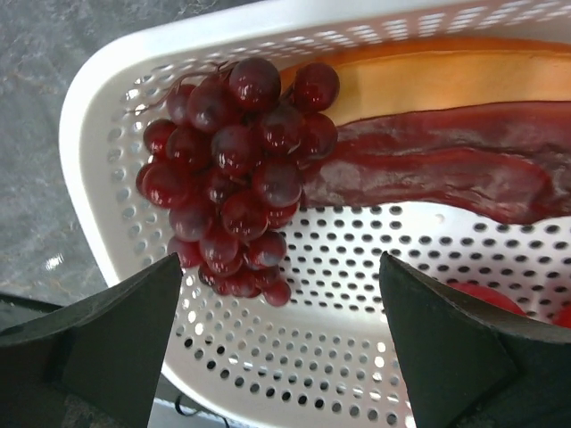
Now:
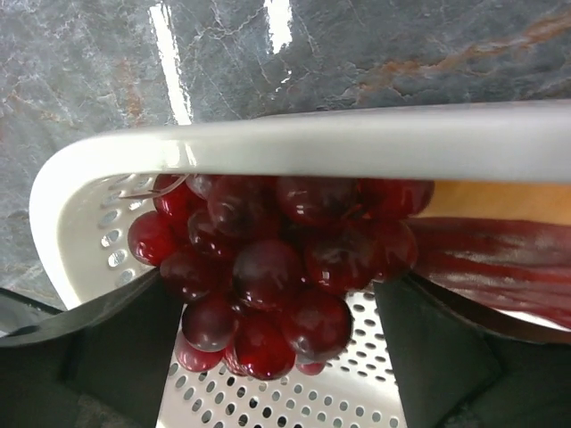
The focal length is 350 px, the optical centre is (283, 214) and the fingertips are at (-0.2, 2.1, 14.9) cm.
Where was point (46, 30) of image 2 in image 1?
[53, 13]
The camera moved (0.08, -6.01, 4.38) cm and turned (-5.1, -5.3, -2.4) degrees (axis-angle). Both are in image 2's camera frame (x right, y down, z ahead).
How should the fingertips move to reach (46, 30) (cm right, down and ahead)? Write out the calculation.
Match in image 1: (53, 13)
Lens distortion: small
With the camera's turn undone = (53, 13) rotated by (5.1, 5.3, 2.4) degrees = (95, -27)
Parallax in y = -27 − 30 = -57 px
Pixels from centre = -27 − 214 = -241 px
Depth = (focal length × move down − pixels from centre × move ahead) / parallax = (350 × (-6.01) − (-241) × 4.38) / (-57) = (-2103.5 − (-1055.58)) / (-57) = -1047.92 / (-57) = 18.4 cm
Right of the camera ≈ -12.6 cm
Down from the camera ≈ -9.8 cm
Offset = (right, down, depth) − fingertips = (-12.6, -9.8, 18.4) − (-0.2, 2.1, 14.9) = (-12.4, -11.9, 3.5) cm
Is that point where the fingertips would close? no
